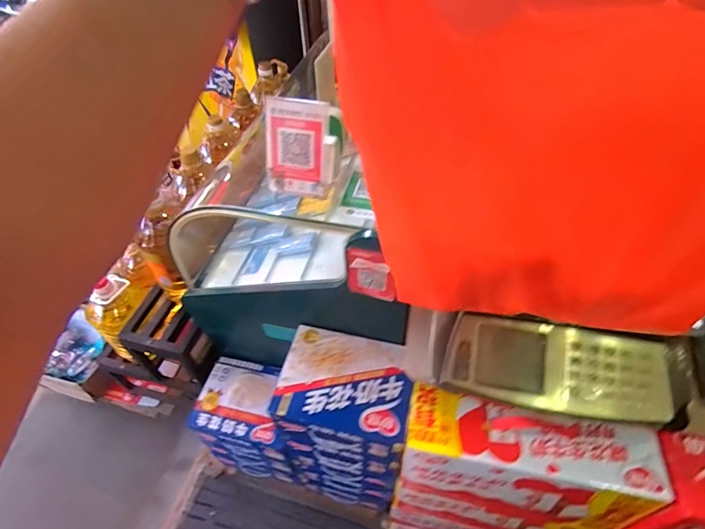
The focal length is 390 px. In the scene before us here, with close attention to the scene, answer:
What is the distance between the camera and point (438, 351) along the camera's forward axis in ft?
1.89

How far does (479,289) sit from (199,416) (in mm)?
875

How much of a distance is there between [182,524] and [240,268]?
0.83 m

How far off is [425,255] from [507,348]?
0.26 meters

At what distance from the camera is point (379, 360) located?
2.753 ft

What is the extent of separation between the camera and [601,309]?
1.267ft

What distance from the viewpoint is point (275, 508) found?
1.24 metres

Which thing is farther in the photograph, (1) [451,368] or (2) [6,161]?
(1) [451,368]

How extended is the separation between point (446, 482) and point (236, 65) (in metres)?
1.66

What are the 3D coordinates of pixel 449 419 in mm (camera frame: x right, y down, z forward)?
(146, 234, 593)

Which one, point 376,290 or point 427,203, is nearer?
point 427,203

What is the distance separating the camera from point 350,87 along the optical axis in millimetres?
258

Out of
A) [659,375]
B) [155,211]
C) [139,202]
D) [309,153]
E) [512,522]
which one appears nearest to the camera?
[139,202]

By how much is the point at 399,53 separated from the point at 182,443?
155.7 cm

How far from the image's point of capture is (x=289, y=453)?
97.2cm

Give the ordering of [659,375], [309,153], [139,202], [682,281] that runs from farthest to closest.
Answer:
[309,153], [659,375], [682,281], [139,202]

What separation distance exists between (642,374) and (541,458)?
6.92 inches

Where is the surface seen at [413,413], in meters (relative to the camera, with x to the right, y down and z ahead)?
(0.093, 0.228, 0.603)

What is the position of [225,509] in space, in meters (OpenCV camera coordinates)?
(-0.391, 0.754, 1.215)

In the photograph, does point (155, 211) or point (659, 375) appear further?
point (155, 211)

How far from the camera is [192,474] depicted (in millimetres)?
1280

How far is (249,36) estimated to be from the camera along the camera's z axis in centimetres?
148.7

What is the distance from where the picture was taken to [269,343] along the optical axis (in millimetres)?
1188
